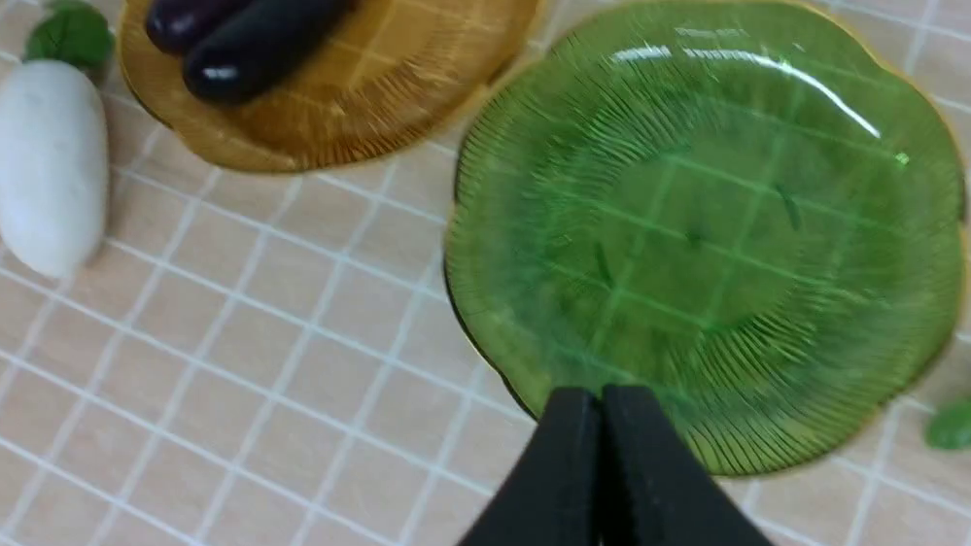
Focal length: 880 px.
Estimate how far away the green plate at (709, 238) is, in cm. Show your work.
Actual span ≈ 24.3 cm
Edges: (448, 236), (963, 236)
Span in pixels = 963 - 448 = 515 px
Depth = focal length * actual span / span in pixels = 880 * 24.3 / 515 = 41.5 cm
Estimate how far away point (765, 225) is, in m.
0.453
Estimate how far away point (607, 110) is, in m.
0.477
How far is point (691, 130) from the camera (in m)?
0.473
